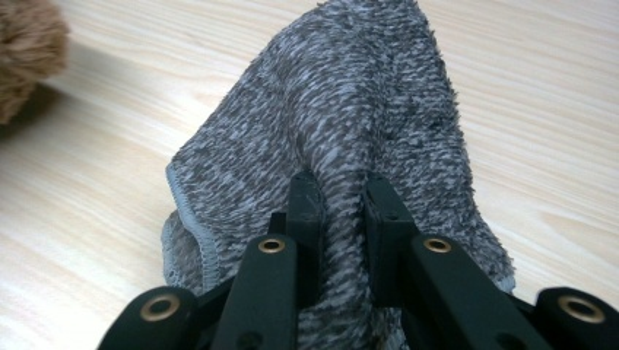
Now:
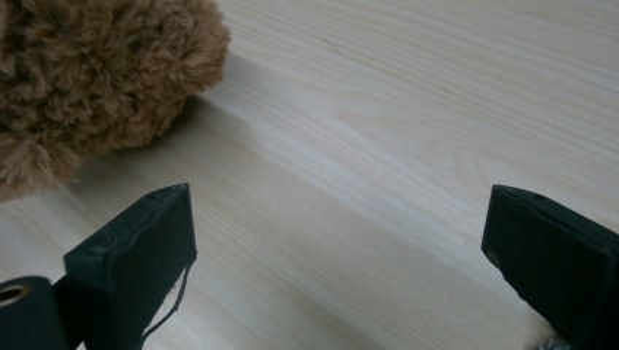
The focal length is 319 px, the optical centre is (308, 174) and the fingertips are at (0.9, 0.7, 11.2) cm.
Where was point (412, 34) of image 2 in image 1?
[266, 24]
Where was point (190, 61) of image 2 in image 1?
[16, 46]
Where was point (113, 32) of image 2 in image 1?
out of view
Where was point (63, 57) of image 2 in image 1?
out of view
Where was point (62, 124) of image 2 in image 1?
out of view
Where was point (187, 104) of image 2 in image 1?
[38, 94]
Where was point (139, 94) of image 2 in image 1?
out of view
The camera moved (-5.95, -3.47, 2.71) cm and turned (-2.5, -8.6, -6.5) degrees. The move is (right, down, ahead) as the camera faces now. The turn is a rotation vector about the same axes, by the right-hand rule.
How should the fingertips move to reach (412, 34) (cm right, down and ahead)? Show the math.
In image 1: (266, 24)
Lens distortion: small
Corrected for the turn = (266, 24) rotated by (2.5, 8.6, 6.5) degrees = (332, 6)
Disparity in x = 332 - 412 = -80 px
Pixels from centre = 332 - 308 = 24 px
Depth = (focal length * move right - pixels from centre * move ahead) / disparity = (319 * (-5.95) - 24 * 2.71) / (-80) = (-1898.05 - 65.04) / (-80) = -1963.09 / (-80) = 24.5 cm
Right of the camera = (x - centre x) * depth / focal length = (412 - 308) * 24.5 / 319 = 8.0 cm
Down from the camera = (y - centre y) * depth / focal length = (34 - 174) * 24.5 / 319 = -10.8 cm
From the fingertips = (right, down, depth) - fingertips = (8.0, -10.8, 24.5) - (0.9, 0.7, 11.2) = (7.1, -11.5, 13.3) cm
Between the fingers? no
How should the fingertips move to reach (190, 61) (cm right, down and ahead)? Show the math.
In image 1: (16, 46)
Lens distortion: small
Corrected for the turn = (16, 46) rotated by (2.5, 8.6, 6.5) degrees = (104, 18)
Disparity in x = 104 - 190 = -86 px
Pixels from centre = 104 - 308 = -204 px
Depth = (focal length * move right - pixels from centre * move ahead) / disparity = (319 * (-5.95) - (-204) * 2.71) / (-86) = (-1898.05 - (-552.84)) / (-86) = -1345.21 / (-86) = 15.6 cm
Right of the camera = (x - centre x) * depth / focal length = (190 - 308) * 15.6 / 319 = -5.8 cm
Down from the camera = (y - centre y) * depth / focal length = (61 - 174) * 15.6 / 319 = -5.5 cm
From the fingertips = (right, down, depth) - fingertips = (-5.8, -5.5, 15.6) - (0.9, 0.7, 11.2) = (-6.7, -6.2, 4.4) cm
Between the fingers? no
